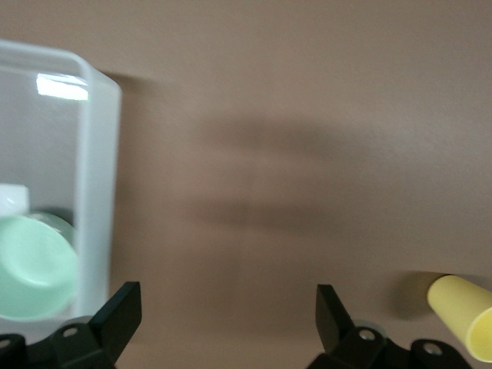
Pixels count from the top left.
Is the target, the smooth plastic bowl near (34,265), left or right of where the fingers are?
=> For the smooth plastic bowl near (34,265), it's left.
Would the hand remain short of the smooth plastic bowl near (34,265) following a 0.076 m forward move along its axis? Answer yes or no.
=> Yes
